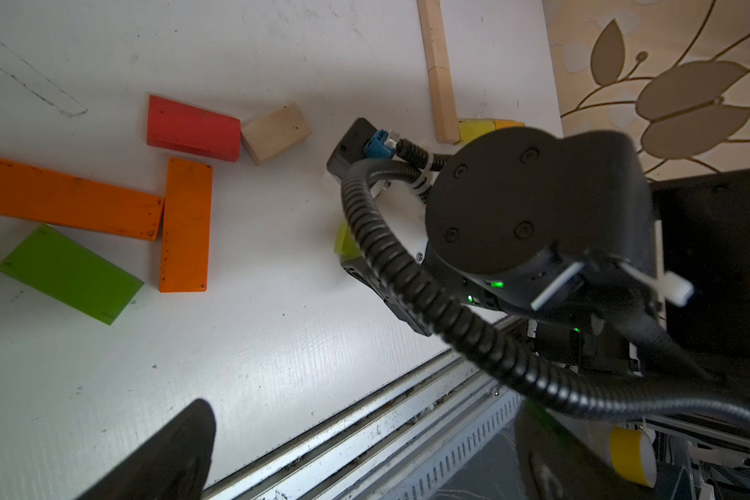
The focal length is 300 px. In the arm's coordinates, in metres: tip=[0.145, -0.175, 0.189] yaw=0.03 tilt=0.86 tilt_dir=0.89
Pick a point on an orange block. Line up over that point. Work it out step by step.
Orange block: at (23, 195)
Spot straight below the gripper: (228, 342)
Gap right in the picture ≈ -0.115 m
Gap up in the picture ≈ 0.088 m
Picture right, in the arm's axes = (cos(yaw), sin(yaw)) = (cos(0.03), sin(0.03)) = (1.000, 0.030)
Picture up, in the arm's axes = (-sin(yaw), cos(yaw)) = (-0.030, 1.000)
Move = gap right · picture right + gap up · picture up = -0.115 · (1.000, 0.030) + 0.088 · (-0.030, 1.000) = (-0.118, 0.085) m
New position = tip + move = (0.145, -0.175) + (-0.118, 0.085) = (0.027, -0.090) m
Length of the move = √((-0.118)² + 0.085²) = 0.145 m
Already lined up (within 0.02 m)? 0.145 ≥ 0.02, so no
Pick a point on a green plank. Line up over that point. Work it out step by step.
Green plank: at (50, 263)
Spot straight below the gripper: (228, 342)
Gap right in the picture ≈ -0.101 m
Gap up in the picture ≈ 0.052 m
Picture right, in the arm's axes = (cos(yaw), sin(yaw)) = (cos(0.03), sin(0.03)) = (1.000, 0.030)
Picture up, in the arm's axes = (-sin(yaw), cos(yaw)) = (-0.030, 1.000)
Move = gap right · picture right + gap up · picture up = -0.101 · (1.000, 0.030) + 0.052 · (-0.030, 1.000) = (-0.103, 0.049) m
New position = tip + move = (0.145, -0.175) + (-0.103, 0.049) = (0.042, -0.126) m
Length of the move = √((-0.103)² + 0.049²) = 0.114 m
Already lined up (within 0.02 m)? 0.114 ≥ 0.02, so no
